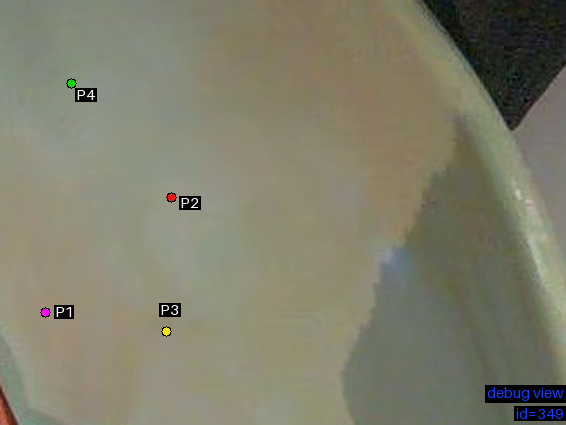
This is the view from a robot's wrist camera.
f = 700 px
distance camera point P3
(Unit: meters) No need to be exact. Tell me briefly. The depth is 0.16 m.
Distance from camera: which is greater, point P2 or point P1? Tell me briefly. Point P1 is the more distant one.
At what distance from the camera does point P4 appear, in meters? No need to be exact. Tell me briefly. Depth: 0.15 m.
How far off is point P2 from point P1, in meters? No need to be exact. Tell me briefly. approx 0.10 m
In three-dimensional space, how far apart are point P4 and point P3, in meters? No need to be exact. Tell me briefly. Looks like 0.06 m.
